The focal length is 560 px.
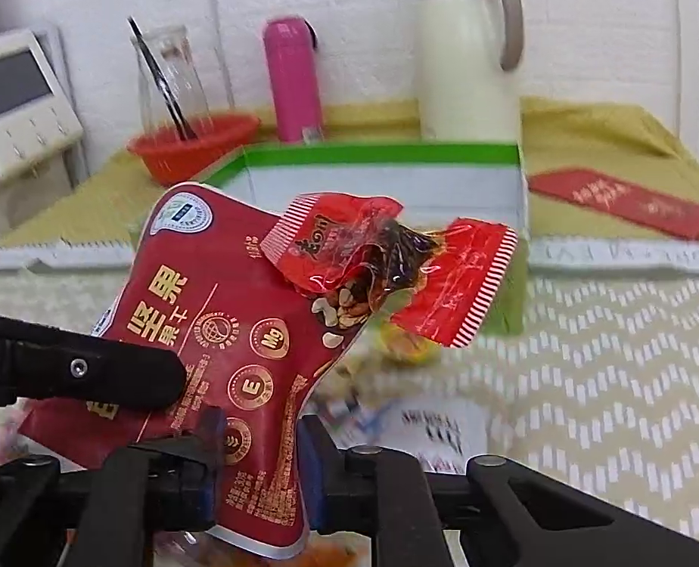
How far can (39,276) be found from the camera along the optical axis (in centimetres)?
50.3

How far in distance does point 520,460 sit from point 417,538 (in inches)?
8.28

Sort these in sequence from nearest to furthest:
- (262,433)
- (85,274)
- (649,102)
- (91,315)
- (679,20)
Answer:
(262,433) < (91,315) < (85,274) < (679,20) < (649,102)

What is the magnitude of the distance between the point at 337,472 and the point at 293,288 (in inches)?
3.08

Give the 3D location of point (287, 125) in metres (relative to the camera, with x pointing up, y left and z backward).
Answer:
(0.211, 0.079, -0.728)

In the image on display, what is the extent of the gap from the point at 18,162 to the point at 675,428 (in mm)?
843

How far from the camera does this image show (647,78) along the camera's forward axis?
2.219ft

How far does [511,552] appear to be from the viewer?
0.068m

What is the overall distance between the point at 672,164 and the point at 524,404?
52.1 cm

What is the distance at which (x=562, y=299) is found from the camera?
1.245 feet

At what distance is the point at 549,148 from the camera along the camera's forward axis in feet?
2.322

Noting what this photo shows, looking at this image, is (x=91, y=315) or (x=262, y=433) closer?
(x=262, y=433)

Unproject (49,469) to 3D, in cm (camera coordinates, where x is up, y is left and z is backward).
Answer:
(-3.1, 4.8, -7.9)

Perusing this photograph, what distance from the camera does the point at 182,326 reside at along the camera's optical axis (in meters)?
0.153

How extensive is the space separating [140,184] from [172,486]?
2.395 ft

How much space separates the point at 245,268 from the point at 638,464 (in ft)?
0.696

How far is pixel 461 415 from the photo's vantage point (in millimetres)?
268

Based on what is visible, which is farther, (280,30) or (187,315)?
(280,30)

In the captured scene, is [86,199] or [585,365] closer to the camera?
[585,365]

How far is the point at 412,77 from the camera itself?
29.60 inches

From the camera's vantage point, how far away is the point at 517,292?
0.332 meters

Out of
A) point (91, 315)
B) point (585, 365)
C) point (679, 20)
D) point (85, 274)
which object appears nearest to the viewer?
point (585, 365)

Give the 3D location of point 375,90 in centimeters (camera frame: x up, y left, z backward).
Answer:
(27.3, -4.2, -77.1)
